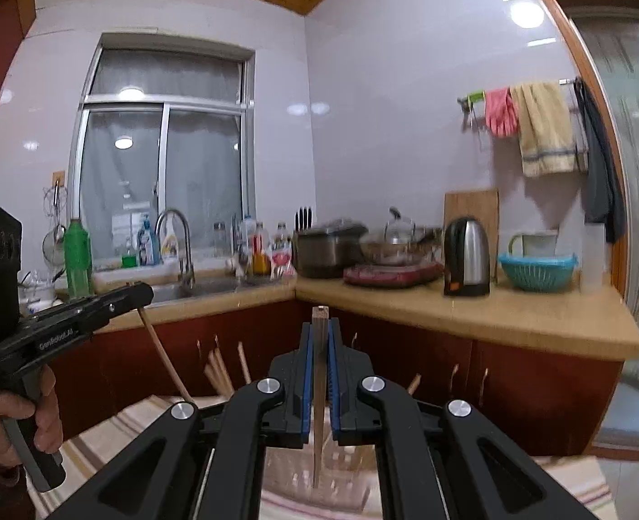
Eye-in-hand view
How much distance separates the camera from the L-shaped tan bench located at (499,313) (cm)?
Around 55.2 centimeters
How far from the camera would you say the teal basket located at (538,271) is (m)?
Around 0.621 meters
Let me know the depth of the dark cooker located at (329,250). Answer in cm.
Around 115.7 centimeters
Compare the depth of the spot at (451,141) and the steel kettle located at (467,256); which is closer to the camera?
The steel kettle located at (467,256)
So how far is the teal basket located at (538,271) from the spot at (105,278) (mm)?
Around 1726 millimeters
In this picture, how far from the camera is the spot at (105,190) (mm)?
Around 1163 millimeters
